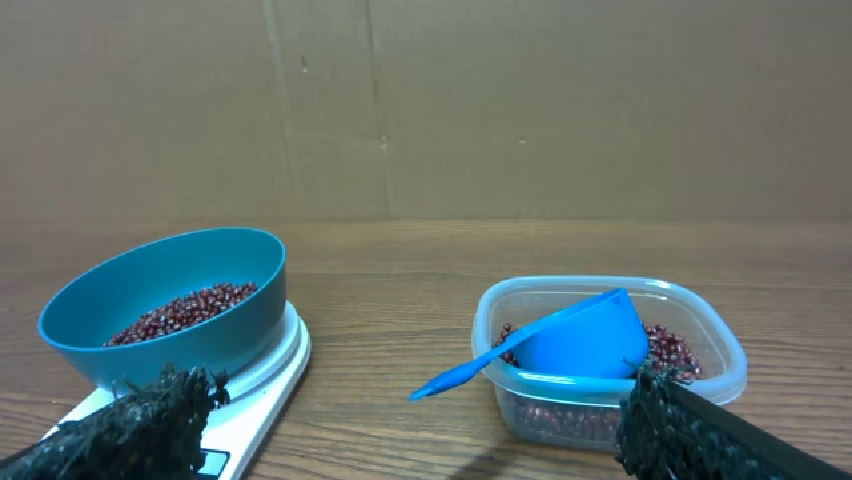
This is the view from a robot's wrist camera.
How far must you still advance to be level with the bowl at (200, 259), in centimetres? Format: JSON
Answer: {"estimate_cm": 28.5}
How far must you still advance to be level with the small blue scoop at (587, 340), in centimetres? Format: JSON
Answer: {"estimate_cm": 13.3}
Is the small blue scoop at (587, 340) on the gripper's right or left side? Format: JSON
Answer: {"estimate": "right"}
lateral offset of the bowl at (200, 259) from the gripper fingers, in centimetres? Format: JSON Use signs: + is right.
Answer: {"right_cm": -21.0}
